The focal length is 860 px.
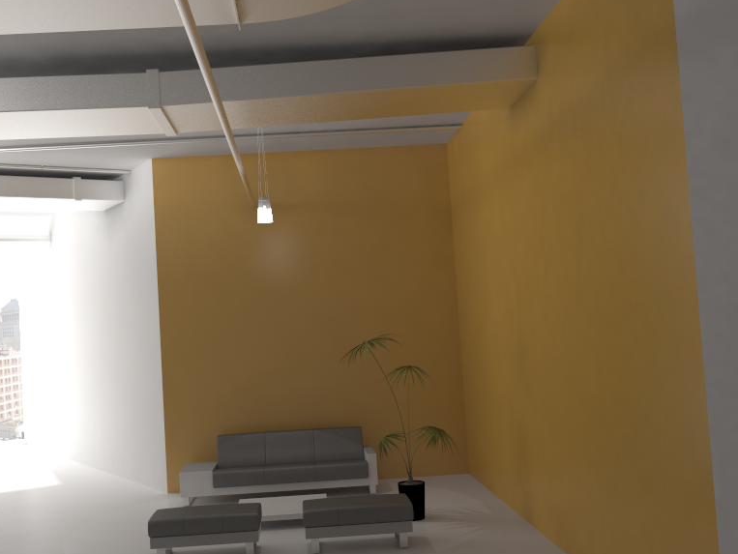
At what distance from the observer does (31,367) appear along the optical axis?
17.4m

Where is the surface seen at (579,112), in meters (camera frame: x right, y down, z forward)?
(1.57, -1.22, 6.48)

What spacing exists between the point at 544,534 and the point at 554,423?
4.08 feet

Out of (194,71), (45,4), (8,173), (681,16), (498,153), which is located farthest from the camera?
(8,173)

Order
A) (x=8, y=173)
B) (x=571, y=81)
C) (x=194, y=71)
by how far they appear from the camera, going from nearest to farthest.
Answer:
(x=571, y=81)
(x=194, y=71)
(x=8, y=173)

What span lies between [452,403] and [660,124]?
704 centimetres

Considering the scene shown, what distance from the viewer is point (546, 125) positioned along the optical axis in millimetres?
7306

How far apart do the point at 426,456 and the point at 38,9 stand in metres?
8.06

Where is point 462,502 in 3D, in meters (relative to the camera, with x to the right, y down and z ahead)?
(1.06, 2.56, 9.77)

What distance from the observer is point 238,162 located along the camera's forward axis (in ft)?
28.1

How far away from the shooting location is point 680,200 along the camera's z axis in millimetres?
4919

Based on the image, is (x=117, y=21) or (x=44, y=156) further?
(x=44, y=156)

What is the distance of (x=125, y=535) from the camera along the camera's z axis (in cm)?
893

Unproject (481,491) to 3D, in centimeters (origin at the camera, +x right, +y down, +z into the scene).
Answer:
(134, 257, 1033)

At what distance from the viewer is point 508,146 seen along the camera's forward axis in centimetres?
861

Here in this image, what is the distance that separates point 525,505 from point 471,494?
154 centimetres

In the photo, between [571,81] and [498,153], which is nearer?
[571,81]

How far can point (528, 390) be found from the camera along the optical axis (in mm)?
8360

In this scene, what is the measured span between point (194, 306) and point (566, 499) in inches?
233

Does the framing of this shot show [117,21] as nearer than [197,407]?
Yes

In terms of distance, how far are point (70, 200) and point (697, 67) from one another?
954 cm

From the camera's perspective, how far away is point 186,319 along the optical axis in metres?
11.4

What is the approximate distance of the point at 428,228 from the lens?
38.6ft
